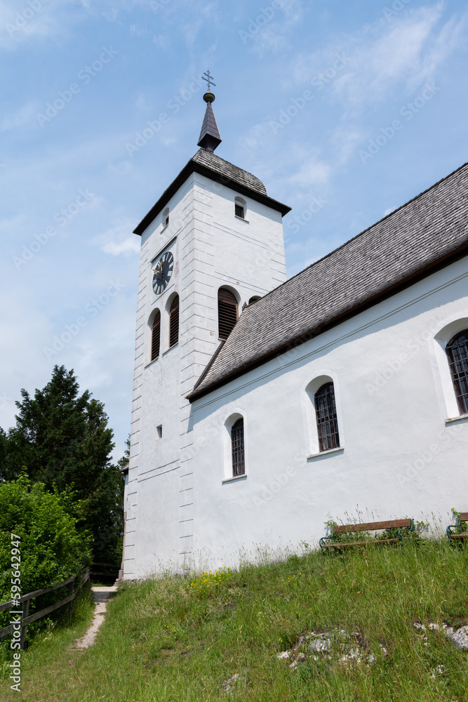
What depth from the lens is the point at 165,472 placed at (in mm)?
17469

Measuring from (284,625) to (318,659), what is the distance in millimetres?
1161

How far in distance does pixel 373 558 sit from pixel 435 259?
5.61 meters

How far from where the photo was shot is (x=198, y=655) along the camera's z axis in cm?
667

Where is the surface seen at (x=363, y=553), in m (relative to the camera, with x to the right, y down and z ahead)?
(2.13, 3.34, 8.15)

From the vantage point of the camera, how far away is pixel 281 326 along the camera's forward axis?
14273 mm

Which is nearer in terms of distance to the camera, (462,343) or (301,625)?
(301,625)

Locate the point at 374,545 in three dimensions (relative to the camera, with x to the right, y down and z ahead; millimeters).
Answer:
(2425, 3352, 8523)

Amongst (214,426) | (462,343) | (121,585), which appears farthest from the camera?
(121,585)

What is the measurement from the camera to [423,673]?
4.38m

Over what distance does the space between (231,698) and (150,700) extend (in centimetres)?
94

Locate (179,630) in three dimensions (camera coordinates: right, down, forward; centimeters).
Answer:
(-91, 463, 819)

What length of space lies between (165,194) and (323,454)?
1560 centimetres

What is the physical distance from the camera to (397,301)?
10328 millimetres

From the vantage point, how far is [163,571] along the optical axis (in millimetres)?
16016

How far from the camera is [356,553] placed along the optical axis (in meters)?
8.07

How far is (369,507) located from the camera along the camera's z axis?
9766mm

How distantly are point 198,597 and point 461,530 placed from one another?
17.5ft

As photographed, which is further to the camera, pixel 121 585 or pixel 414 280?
pixel 121 585

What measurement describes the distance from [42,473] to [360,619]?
21.7m

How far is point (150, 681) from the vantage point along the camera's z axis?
5.96 m

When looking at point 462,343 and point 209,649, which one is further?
point 462,343

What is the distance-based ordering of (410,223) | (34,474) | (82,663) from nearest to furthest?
1. (82,663)
2. (410,223)
3. (34,474)
